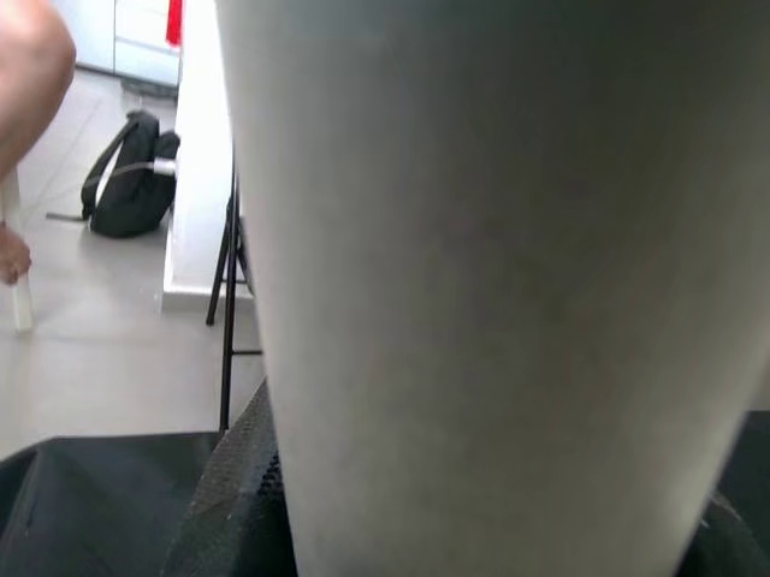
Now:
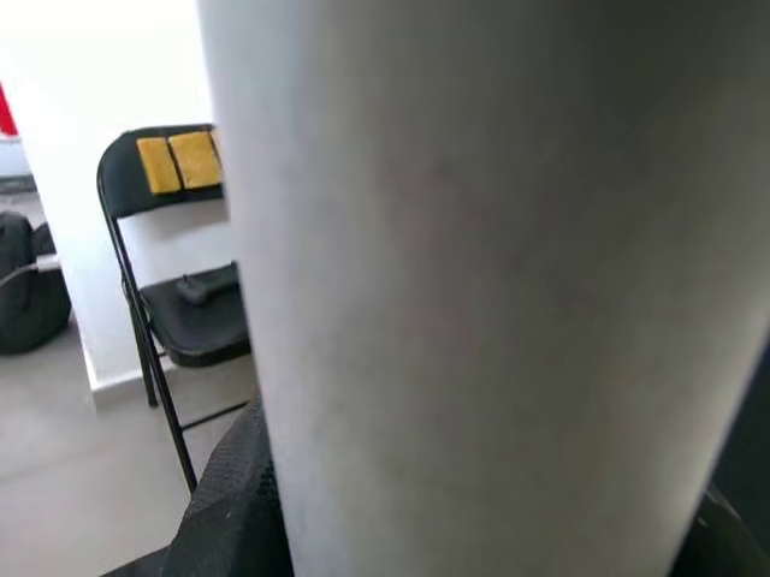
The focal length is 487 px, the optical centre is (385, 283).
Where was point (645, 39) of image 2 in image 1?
out of view
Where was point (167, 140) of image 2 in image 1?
hidden
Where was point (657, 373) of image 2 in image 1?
out of view
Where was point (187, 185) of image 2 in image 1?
hidden
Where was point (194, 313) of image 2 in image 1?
hidden
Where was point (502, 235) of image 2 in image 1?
out of view
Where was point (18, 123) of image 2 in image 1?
[189, 34]
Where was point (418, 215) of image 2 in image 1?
out of view
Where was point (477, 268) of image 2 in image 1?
out of view
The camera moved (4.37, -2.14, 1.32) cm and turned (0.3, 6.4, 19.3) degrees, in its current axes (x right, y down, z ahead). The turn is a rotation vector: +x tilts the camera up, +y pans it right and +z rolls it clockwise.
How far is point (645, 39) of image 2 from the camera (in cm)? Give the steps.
In image 1: out of view, so can't triangulate
Depth ≈ 4.0 cm
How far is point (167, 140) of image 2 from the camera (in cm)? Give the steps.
In image 1: hidden, so can't triangulate
Depth ≈ 96.9 cm
